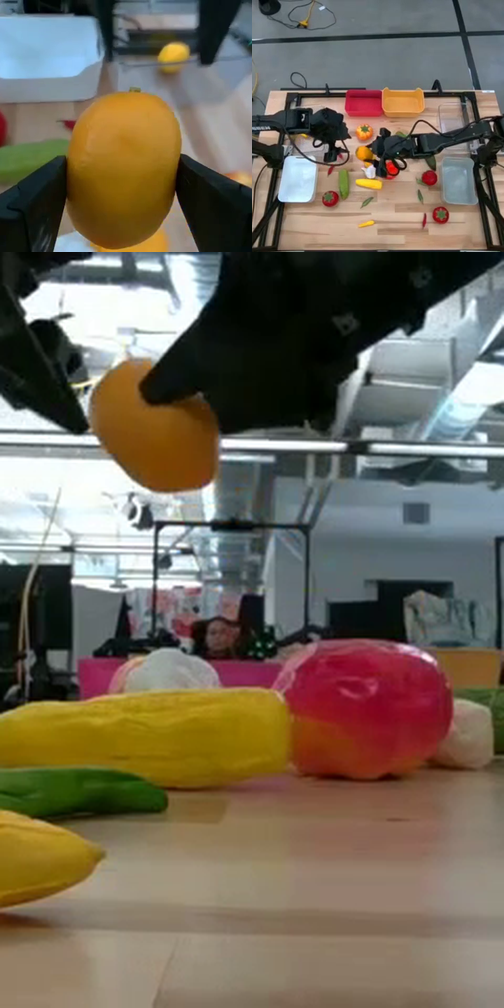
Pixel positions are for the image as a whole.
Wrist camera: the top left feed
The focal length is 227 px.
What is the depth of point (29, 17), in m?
0.393
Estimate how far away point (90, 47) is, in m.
0.429
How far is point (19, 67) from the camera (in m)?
0.426
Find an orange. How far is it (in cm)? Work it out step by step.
Position in the image: (124, 168)
Opposite edges: (66, 170), (177, 170)
Apparent size = 177 - 66 = 111 px
Physical size ≈ 4.7 cm
Distance from the camera = focal length * physical size / apparent size = 227 * 4.7 / 111 = 9.6 cm
